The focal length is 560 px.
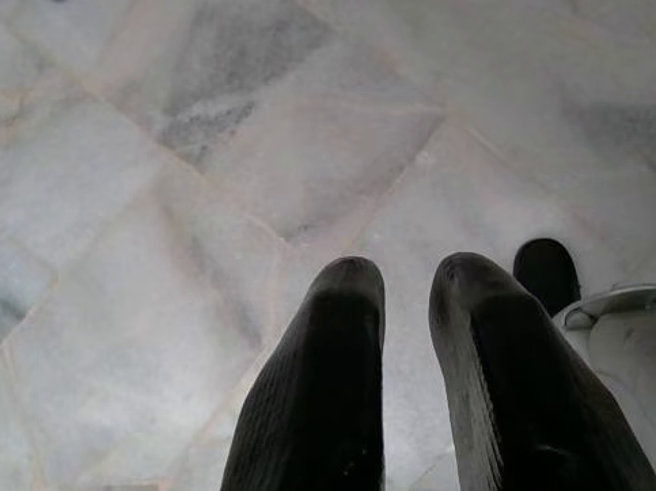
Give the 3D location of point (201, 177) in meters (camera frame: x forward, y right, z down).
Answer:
(0.731, -0.165, -0.090)

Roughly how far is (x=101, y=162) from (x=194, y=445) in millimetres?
403

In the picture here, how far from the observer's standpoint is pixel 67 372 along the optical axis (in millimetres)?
787

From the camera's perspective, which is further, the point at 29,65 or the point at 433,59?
the point at 29,65

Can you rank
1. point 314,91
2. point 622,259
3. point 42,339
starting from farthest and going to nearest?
point 42,339 > point 314,91 > point 622,259

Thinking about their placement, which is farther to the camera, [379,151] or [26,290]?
[26,290]

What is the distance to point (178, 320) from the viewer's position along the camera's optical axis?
74.5cm

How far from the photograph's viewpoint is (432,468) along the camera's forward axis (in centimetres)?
66.3

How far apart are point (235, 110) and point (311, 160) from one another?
12.3cm

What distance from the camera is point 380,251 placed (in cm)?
67.5

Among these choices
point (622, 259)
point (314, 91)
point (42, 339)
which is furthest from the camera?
point (42, 339)

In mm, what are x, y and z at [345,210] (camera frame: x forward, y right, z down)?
(685, 22, -43)

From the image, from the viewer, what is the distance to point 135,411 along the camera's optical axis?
76.4 centimetres

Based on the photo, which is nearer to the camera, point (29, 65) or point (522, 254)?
point (522, 254)

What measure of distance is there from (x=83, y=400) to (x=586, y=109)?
75.7cm

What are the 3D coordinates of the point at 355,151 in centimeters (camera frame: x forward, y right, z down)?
(68.1, 3.4, -11.8)

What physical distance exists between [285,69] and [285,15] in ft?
0.23

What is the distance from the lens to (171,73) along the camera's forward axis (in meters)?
0.74

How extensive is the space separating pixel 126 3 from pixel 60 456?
2.079ft

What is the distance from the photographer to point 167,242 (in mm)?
745

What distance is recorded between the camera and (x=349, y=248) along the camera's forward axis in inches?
26.92

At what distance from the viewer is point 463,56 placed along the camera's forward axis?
0.65 meters

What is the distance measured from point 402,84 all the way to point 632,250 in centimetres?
33.4
